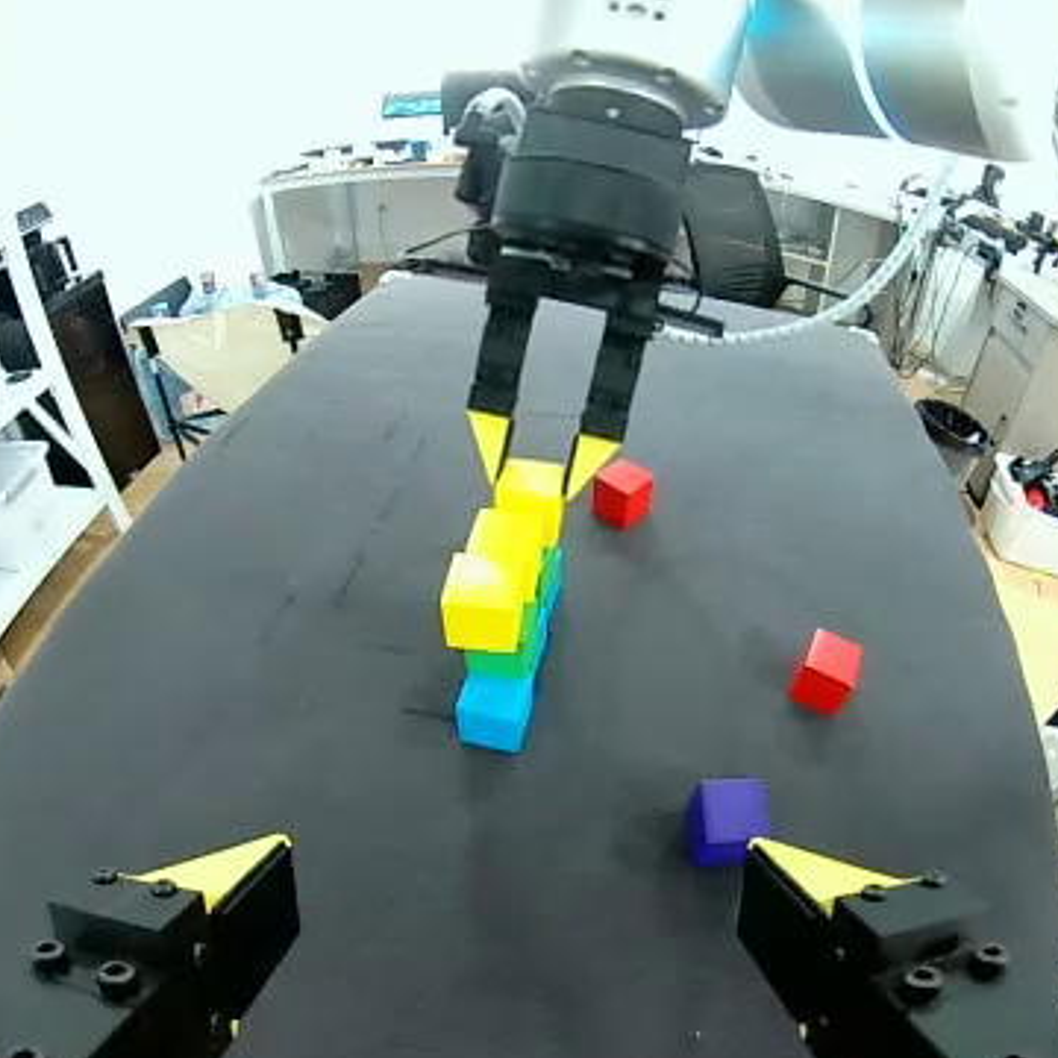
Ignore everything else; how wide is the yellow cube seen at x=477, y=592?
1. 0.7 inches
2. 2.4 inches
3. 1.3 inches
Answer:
3
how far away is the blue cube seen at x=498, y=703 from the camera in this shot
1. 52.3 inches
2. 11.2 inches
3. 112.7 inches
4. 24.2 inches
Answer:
2
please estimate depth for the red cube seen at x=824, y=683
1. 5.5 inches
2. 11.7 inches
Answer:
2
